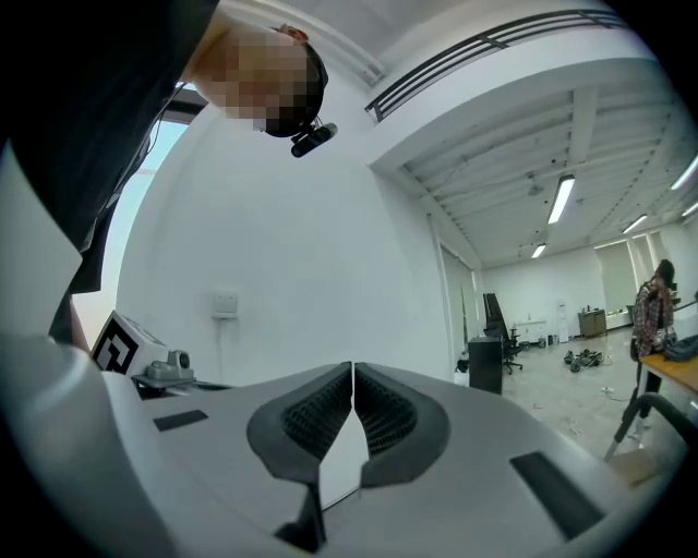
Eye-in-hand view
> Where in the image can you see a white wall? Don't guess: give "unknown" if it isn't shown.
column 295, row 284
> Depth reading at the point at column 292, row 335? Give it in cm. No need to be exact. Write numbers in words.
Fifty-nine centimetres.
